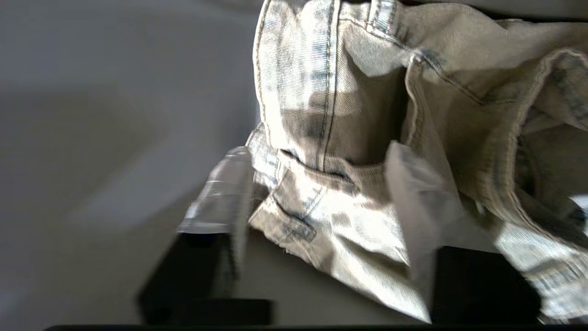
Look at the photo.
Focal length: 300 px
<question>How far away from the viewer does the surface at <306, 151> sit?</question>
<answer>roughly 5.8 inches</answer>
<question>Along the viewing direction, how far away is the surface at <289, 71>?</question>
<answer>roughly 5.7 inches</answer>
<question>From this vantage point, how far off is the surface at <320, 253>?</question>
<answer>roughly 11.1 inches</answer>
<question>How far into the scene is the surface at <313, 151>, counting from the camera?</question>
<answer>roughly 5.8 inches</answer>
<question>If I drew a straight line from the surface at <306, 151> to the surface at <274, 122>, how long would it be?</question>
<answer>roughly 0.9 inches</answer>
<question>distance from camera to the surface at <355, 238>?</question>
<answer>roughly 10.0 inches</answer>
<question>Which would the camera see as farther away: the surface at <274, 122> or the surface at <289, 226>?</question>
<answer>the surface at <289, 226></answer>
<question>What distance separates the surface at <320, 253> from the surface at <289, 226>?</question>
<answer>roughly 1.6 inches</answer>
